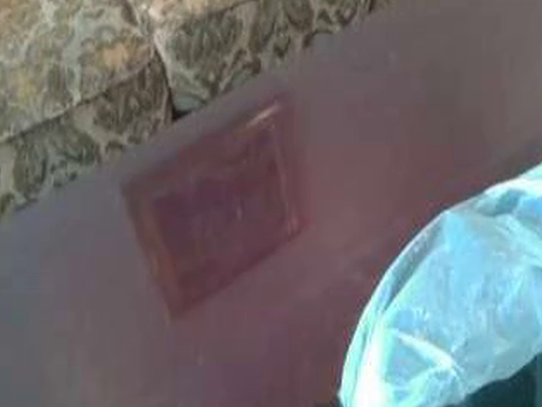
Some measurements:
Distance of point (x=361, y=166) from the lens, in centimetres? 76.2
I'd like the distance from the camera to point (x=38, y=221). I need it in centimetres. 82.4
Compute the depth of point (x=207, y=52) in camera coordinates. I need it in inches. 49.5
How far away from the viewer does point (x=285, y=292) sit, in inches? 25.4
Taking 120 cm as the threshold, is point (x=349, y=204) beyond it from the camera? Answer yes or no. No
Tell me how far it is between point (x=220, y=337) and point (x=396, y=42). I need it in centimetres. 53.4
